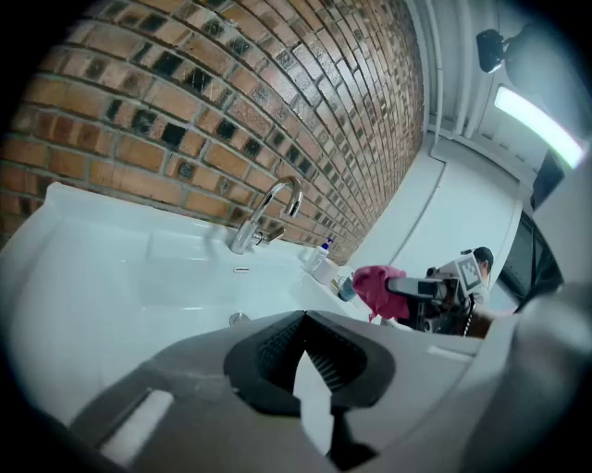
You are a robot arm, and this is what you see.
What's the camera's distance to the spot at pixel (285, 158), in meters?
0.391 meters
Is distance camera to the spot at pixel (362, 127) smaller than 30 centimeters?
No
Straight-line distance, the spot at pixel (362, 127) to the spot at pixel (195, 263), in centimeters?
79.6 centimeters
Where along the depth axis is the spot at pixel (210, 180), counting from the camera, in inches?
11.7 inches
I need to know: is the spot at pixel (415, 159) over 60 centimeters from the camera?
Yes
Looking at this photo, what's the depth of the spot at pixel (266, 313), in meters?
0.426 meters
